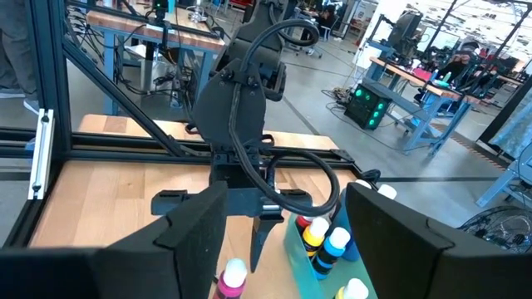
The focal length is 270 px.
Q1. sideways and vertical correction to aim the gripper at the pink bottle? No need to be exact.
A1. Left by 5 cm, then down by 21 cm

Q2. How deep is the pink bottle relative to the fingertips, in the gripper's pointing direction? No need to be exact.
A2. 15 cm

